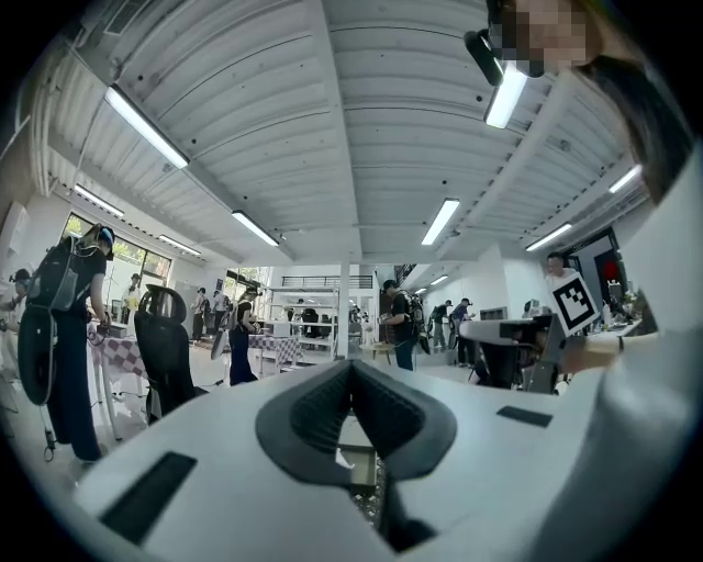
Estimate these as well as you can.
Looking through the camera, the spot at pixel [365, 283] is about 5.13 meters away.
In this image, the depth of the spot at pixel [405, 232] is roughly 3.21 meters.
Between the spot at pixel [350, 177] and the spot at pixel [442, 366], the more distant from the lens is the spot at pixel [442, 366].
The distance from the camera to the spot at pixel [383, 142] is 1.46 meters.
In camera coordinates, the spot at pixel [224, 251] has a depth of 3.74 meters.
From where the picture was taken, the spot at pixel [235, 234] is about 3.18 meters away.
